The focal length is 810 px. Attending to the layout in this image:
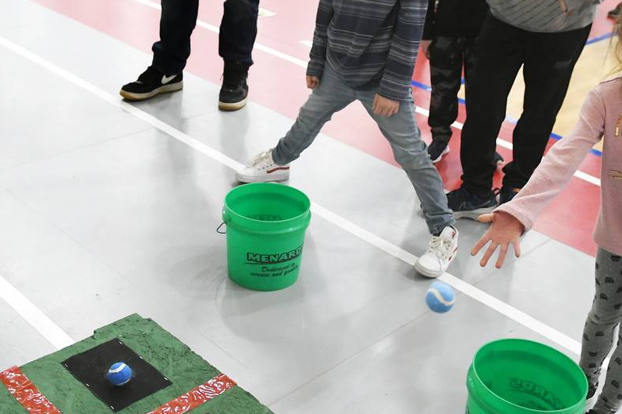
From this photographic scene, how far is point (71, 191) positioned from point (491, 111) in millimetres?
1997

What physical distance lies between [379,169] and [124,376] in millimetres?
2237

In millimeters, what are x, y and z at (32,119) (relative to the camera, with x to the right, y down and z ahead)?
(-1544, -482, 4490)

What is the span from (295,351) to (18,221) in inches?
57.6

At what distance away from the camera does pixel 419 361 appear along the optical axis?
2.95m

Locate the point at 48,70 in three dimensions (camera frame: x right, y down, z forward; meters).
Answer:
(-1.65, -0.86, 5.11)

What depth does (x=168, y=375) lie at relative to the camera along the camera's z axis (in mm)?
2463

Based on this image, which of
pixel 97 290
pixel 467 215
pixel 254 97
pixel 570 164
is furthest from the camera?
pixel 254 97

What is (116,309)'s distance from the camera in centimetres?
309

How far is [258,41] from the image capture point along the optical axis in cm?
596

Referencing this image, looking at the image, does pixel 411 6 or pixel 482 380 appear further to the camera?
pixel 411 6

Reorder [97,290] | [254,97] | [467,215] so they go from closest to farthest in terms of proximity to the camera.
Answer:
[97,290], [467,215], [254,97]

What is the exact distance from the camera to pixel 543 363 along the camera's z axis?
2527 mm

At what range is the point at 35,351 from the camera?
282cm

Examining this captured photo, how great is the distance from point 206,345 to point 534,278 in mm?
1464

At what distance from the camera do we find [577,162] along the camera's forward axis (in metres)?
2.17

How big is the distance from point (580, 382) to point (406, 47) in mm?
1472

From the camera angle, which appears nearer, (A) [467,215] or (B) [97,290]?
(B) [97,290]

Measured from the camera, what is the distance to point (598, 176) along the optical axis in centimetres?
439

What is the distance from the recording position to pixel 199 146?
4.35 metres

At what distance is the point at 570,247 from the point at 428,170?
81 cm

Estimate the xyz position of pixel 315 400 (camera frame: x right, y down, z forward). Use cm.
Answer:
(2, 66, 273)
